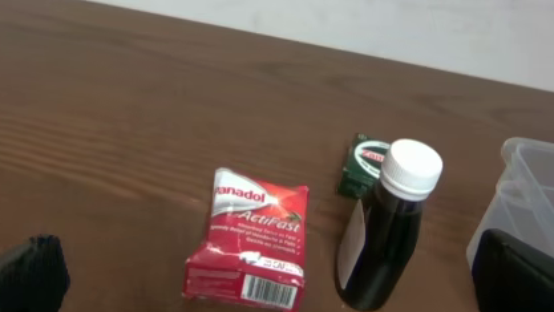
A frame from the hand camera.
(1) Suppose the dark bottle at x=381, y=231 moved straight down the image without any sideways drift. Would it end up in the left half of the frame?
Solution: no
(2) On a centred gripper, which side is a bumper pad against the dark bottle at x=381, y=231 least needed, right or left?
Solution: left
